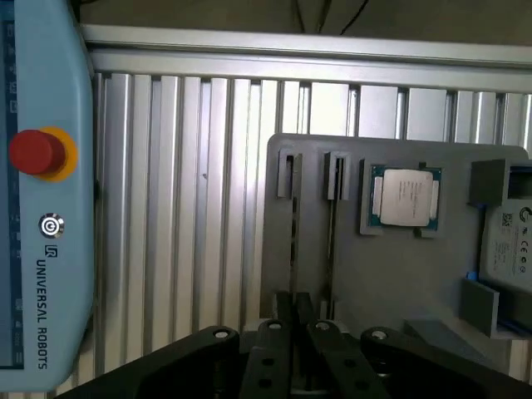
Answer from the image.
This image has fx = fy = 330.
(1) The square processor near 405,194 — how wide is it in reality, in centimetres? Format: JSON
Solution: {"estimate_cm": 5.1}
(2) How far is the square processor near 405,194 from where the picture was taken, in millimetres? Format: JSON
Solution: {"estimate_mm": 242}
